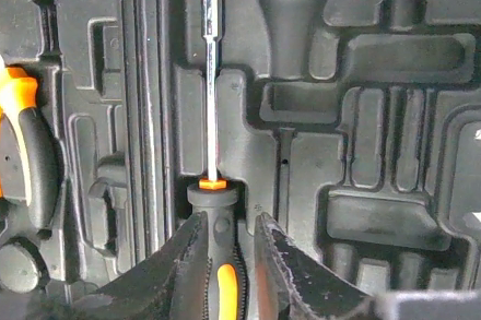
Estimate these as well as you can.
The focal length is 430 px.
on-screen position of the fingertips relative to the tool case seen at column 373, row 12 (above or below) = below
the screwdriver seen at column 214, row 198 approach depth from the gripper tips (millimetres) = 37
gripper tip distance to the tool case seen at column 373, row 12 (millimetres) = 100
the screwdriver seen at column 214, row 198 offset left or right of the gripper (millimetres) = left by 8
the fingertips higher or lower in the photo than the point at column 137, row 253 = higher
